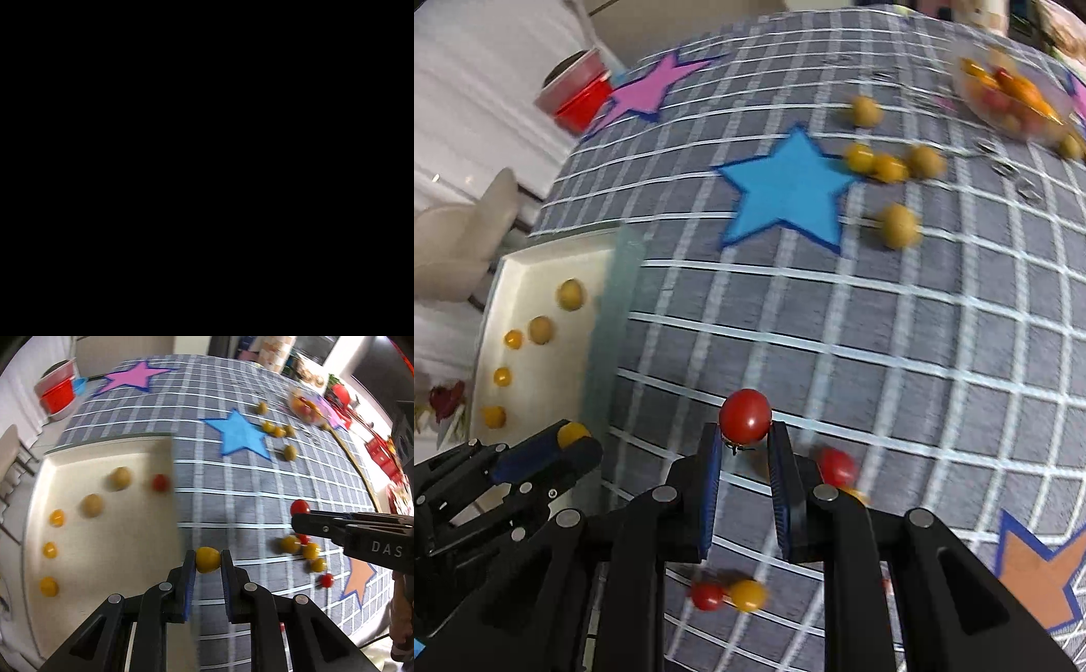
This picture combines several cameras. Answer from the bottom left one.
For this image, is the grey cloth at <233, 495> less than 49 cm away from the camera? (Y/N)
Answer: Y
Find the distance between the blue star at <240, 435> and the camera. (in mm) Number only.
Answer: 254
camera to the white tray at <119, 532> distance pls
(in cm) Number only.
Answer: 16.5
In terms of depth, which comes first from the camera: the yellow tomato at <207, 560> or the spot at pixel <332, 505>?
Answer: yellow tomato at <207, 560>
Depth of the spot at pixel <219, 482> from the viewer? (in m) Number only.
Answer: 0.212
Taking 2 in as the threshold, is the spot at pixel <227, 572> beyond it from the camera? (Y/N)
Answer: Y
